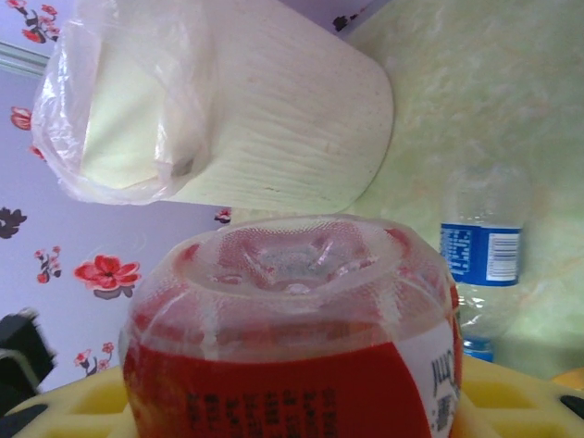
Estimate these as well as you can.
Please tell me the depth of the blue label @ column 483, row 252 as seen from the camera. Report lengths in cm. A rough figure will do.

~25cm.

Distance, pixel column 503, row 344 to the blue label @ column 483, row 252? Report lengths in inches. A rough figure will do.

~4in.

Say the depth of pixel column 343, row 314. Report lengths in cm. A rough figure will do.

~6cm.

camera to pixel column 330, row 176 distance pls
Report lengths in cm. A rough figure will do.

~40cm.

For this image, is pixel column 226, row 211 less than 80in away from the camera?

Yes.

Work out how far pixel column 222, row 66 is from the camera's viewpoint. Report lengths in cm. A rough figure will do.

~29cm.

